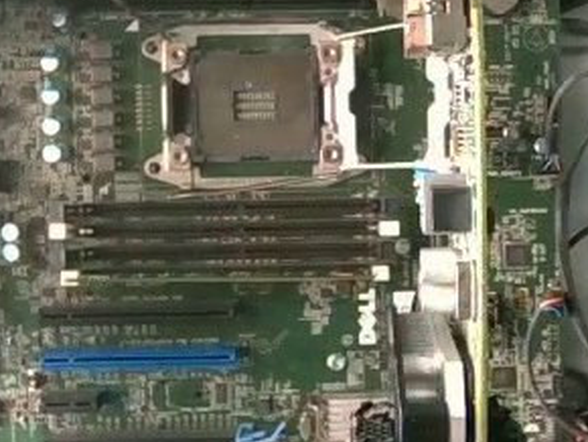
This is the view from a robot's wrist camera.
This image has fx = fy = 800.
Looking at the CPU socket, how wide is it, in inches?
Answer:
3.4 inches
